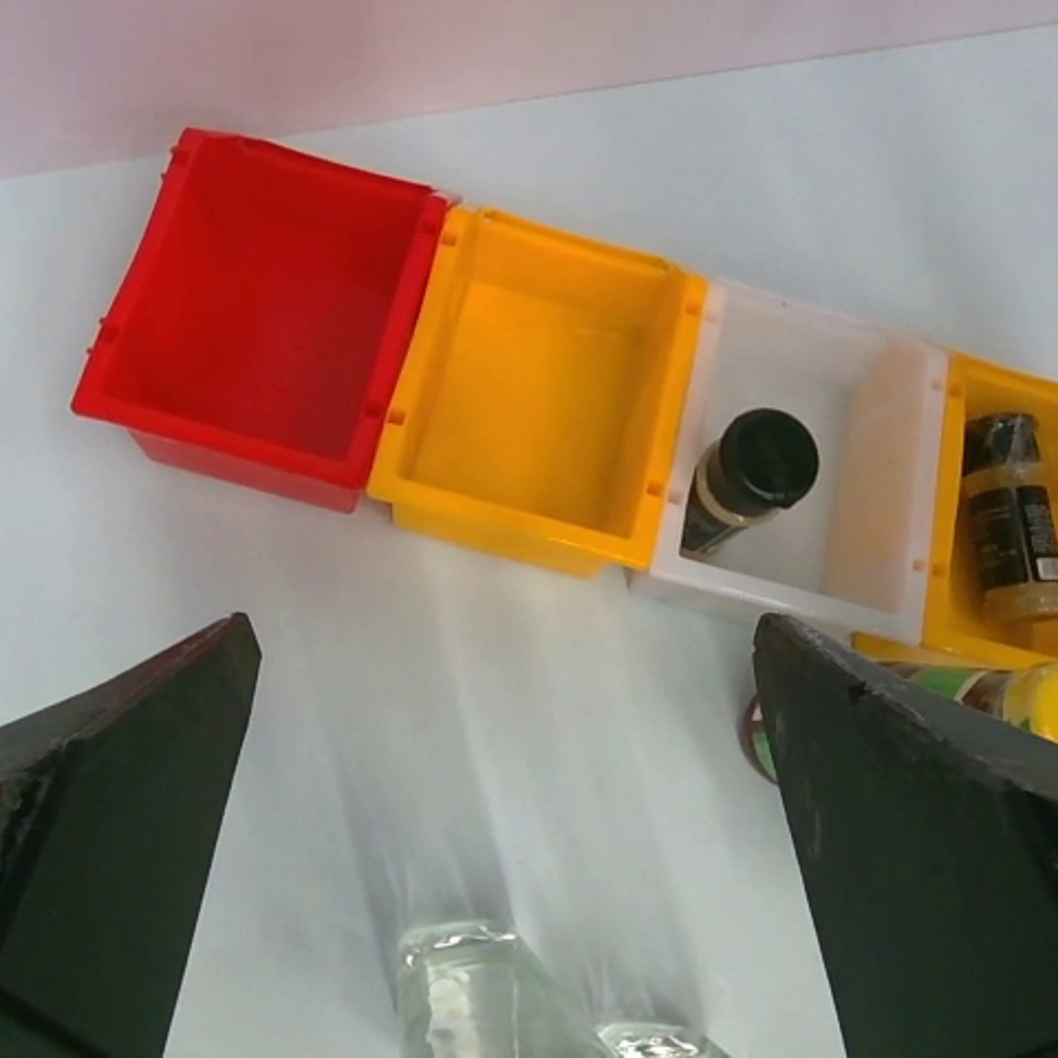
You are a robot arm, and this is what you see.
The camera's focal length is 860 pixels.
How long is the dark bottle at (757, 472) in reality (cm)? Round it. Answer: 6 cm
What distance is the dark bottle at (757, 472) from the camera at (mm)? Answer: 337 mm
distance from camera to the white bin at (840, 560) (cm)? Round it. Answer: 43 cm
